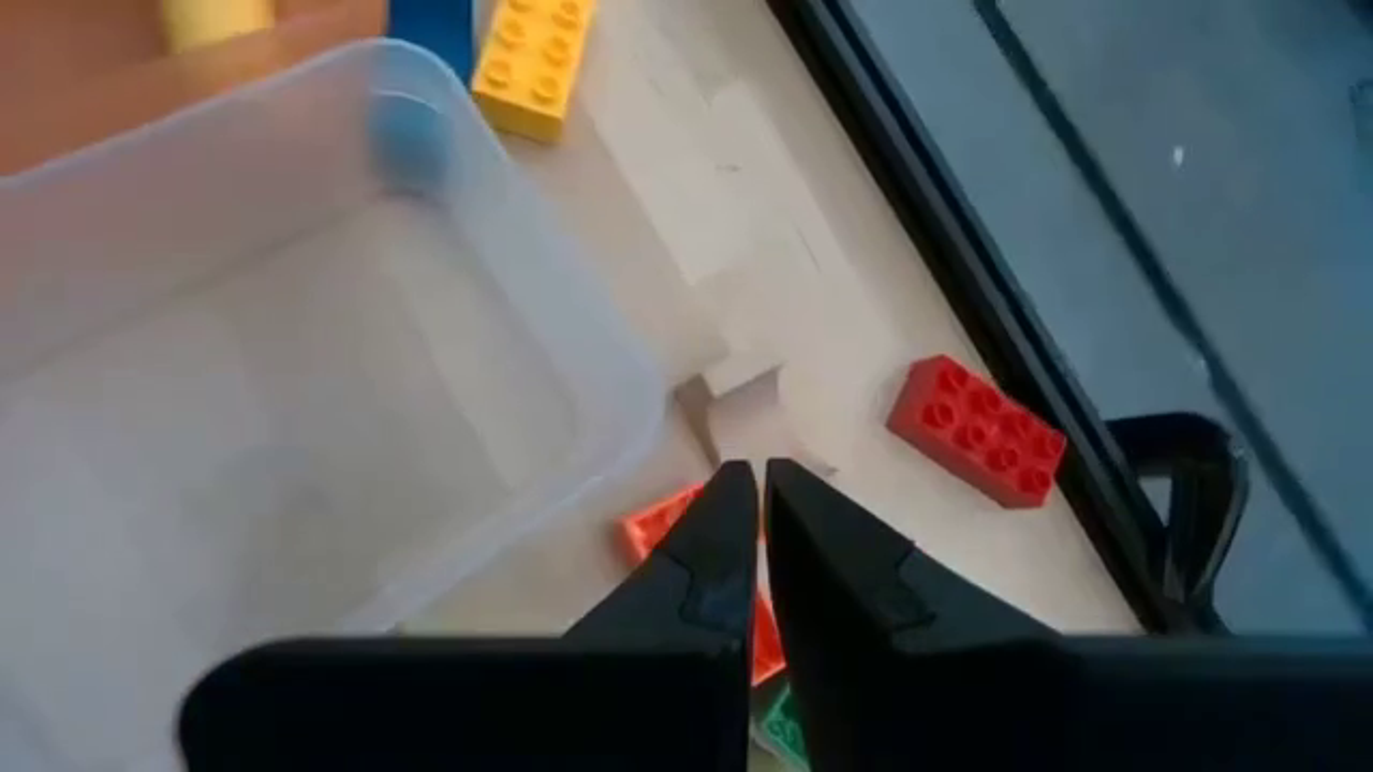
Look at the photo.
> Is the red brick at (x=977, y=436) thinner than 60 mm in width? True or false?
true
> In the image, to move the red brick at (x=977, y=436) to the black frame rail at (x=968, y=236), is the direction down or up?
up
